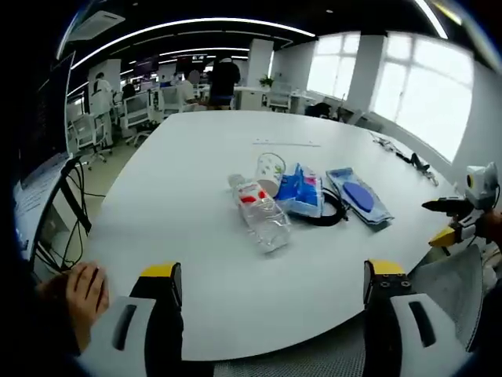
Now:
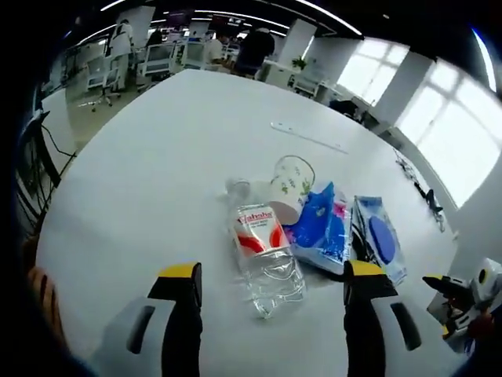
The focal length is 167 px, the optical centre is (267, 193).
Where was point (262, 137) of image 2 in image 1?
[246, 151]
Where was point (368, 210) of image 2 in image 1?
[340, 179]
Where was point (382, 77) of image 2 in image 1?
[345, 69]
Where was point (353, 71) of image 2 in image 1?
[317, 73]
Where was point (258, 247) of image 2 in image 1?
[252, 199]
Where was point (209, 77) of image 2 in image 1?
[192, 117]
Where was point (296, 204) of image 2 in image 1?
[273, 179]
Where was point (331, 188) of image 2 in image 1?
[298, 167]
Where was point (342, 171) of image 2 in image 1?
[314, 159]
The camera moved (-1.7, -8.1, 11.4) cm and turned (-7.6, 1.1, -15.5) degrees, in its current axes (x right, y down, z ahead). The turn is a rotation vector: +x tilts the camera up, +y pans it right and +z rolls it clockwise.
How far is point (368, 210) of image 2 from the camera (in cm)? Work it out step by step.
In image 1: (340, 179)
Lens distortion: too large to triangulate
Estimated depth ≈ 32.6 cm
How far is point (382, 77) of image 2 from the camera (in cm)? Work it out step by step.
In image 1: (345, 69)
Lens distortion: too large to triangulate
Estimated depth ≈ 213.7 cm
